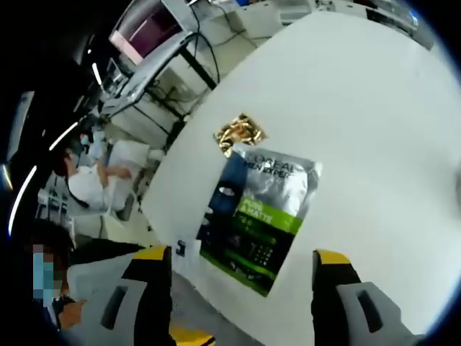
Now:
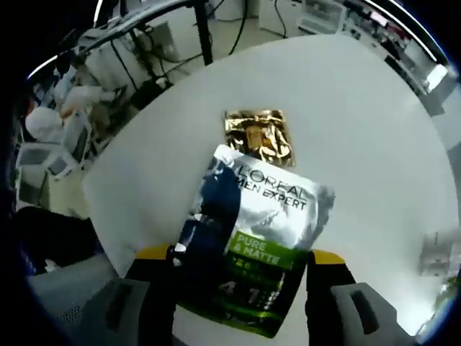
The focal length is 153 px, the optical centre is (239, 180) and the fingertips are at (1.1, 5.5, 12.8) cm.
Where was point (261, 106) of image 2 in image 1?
[236, 116]
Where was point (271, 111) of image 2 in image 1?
[238, 117]
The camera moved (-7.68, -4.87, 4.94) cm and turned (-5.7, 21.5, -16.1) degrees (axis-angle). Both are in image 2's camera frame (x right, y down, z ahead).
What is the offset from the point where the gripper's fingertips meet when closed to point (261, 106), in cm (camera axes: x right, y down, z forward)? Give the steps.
In image 1: (236, 116)
Lens distortion: small
With the camera's turn undone = (236, 116) rotated by (5.7, -21.5, 16.1) degrees = (198, 86)
Parallax in x = 198 − 261 = -63 px
Pixels from centre = 198 − 239 = -41 px
Depth = (focal length × move right − pixels from centre × move ahead) ÷ parallax = (153 × (-7.68) − (-41) × 4.94) ÷ (-63) = (-1175.04 − (-202.54)) ÷ (-63) = -972.5 ÷ (-63) = 15.4 cm
Right of the camera ≈ 2.4 cm
Down from the camera ≈ -8.1 cm
Offset = (right, down, depth) − fingertips = (2.4, -8.1, 15.4) − (1.1, 5.5, 12.8) = (1.3, -13.6, 2.6) cm
If I closed now, would that point be between the fingertips? no
